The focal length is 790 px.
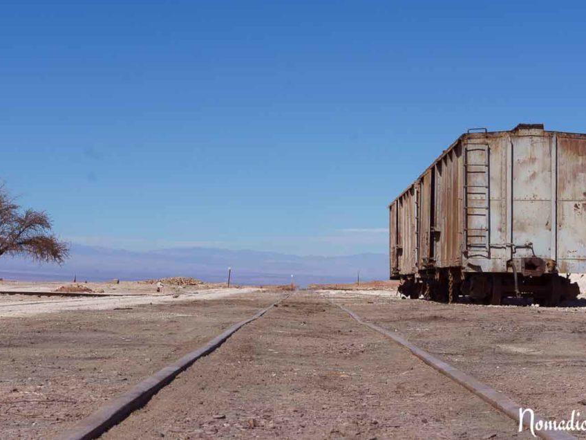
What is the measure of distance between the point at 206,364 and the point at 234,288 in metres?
50.1

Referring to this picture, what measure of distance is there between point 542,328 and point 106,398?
829 cm

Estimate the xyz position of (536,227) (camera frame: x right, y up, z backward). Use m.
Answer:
(6.27, -0.19, -20.19)

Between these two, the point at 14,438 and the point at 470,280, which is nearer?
the point at 14,438

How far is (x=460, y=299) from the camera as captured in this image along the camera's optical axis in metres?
27.1

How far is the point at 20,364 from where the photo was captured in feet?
25.1

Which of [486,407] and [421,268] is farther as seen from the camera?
[421,268]

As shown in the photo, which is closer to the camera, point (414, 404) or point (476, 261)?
point (414, 404)

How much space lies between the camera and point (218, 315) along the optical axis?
17.2 metres

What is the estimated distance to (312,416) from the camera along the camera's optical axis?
17.6 feet

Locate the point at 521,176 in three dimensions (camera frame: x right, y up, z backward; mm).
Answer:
(5870, 1110, -20177)

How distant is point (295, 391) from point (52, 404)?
77.0 inches

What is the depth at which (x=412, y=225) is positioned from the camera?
96.4ft

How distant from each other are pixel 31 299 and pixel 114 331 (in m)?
15.5

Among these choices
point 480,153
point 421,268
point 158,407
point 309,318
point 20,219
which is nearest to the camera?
point 158,407

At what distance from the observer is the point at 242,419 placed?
5.18 meters

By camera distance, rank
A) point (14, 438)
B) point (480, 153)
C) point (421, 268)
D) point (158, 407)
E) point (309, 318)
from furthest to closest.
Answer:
point (421, 268), point (480, 153), point (309, 318), point (158, 407), point (14, 438)

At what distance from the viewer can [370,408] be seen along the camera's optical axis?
5.67m

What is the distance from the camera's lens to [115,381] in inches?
258

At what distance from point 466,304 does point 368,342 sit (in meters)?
12.9

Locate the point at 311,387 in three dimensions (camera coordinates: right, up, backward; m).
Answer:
(0.15, -1.42, -6.65)

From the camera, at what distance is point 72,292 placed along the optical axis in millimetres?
34418

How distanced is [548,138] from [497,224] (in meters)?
2.54
